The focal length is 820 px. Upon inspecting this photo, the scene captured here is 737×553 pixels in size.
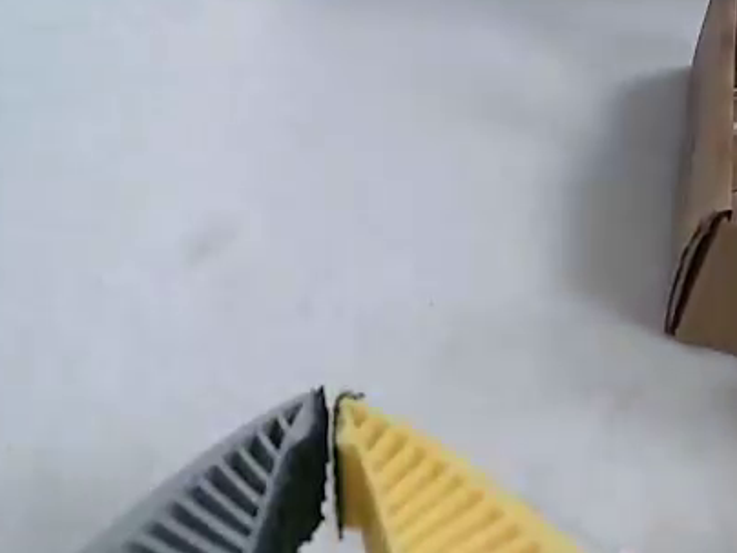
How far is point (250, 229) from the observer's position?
1.042 feet

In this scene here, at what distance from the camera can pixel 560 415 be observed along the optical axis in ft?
0.857

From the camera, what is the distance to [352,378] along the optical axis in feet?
0.899

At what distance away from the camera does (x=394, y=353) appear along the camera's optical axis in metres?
0.279

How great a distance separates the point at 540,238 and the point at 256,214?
0.363 feet

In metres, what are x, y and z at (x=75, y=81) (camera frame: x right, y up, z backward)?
(-0.135, 0.090, -0.380)

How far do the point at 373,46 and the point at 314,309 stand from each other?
0.164 m

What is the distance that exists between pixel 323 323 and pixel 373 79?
14.3cm

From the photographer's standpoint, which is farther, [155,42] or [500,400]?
[155,42]

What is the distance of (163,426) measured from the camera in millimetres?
262

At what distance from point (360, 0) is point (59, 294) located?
0.732 ft

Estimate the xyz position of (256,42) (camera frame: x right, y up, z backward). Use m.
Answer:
(-0.055, 0.114, -0.400)

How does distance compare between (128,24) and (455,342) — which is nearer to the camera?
(455,342)

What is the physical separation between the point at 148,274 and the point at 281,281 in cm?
4.9

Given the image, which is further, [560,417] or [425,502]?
[560,417]

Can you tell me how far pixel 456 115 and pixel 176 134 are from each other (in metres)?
0.123

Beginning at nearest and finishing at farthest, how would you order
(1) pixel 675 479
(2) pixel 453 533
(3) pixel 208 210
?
(2) pixel 453 533 < (1) pixel 675 479 < (3) pixel 208 210

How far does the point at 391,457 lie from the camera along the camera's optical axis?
0.121 m

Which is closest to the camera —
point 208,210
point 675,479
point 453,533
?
point 453,533

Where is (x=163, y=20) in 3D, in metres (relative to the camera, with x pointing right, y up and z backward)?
(-0.103, 0.129, -0.413)

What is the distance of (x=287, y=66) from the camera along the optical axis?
0.386m

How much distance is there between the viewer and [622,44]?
15.58 inches

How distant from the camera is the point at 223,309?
292 millimetres
